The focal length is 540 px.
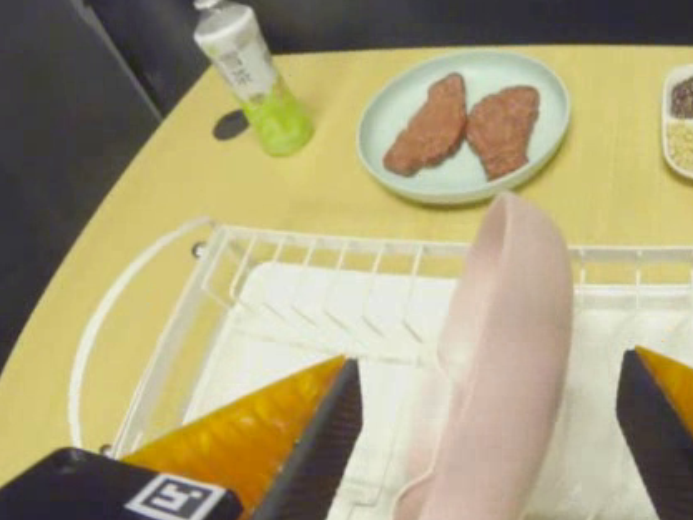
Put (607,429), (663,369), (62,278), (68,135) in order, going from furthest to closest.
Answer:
1. (68,135)
2. (62,278)
3. (607,429)
4. (663,369)

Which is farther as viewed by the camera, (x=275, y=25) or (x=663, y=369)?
(x=275, y=25)

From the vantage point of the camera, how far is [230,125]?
0.671 m

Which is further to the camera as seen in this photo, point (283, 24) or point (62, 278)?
point (283, 24)

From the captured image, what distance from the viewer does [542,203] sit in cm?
42.2

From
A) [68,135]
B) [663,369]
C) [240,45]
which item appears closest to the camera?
[663,369]

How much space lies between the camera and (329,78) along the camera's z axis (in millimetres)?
654

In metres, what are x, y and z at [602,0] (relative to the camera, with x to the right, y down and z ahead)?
(0.294, -0.351, 0.511)

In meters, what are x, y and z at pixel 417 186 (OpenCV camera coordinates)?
(0.063, -0.074, 0.471)

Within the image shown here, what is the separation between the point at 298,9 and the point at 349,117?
251 mm

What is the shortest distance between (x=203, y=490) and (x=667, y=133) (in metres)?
0.466

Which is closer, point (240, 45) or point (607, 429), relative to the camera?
point (607, 429)

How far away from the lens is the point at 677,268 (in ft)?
1.094

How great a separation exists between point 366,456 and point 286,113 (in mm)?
383

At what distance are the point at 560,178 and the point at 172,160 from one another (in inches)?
19.44

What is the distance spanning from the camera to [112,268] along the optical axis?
0.595 metres

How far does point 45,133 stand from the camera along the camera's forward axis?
2.593 feet

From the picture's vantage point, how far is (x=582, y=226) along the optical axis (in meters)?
0.395

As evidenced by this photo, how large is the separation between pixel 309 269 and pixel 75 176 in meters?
0.633

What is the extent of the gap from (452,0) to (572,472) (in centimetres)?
61.2

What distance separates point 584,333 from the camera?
342 mm

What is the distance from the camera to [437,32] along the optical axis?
0.645 m

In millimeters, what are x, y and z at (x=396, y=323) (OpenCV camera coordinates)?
(36, 55, 407)
